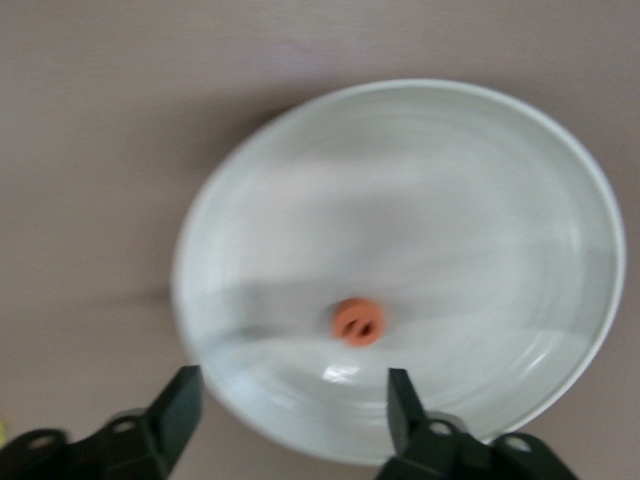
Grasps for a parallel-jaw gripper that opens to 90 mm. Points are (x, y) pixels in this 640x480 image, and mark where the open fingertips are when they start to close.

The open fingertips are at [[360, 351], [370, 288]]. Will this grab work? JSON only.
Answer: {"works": true}

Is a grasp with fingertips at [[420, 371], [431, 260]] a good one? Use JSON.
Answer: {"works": false, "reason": "misses"}

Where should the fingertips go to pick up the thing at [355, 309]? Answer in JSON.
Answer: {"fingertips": [[313, 320], [401, 319]]}

